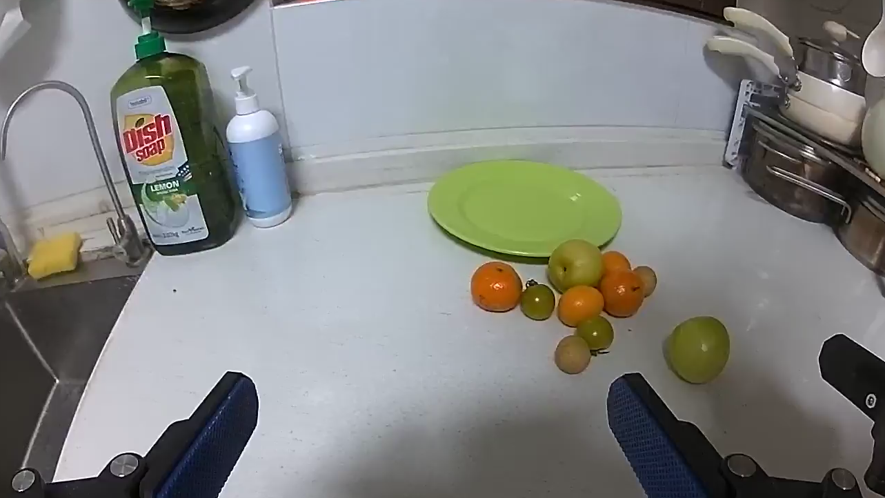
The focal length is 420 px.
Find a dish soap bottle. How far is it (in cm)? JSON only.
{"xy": [170, 146], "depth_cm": 35.6}
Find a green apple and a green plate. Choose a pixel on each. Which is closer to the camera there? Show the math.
Green apple: at (577, 261), depth ≈ 33.7 cm
Green plate: at (519, 208), depth ≈ 47.8 cm
Depths: 33.7 < 47.8
Closer: green apple
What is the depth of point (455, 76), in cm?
49.7
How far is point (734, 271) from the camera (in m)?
0.38
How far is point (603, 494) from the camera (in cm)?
20.8
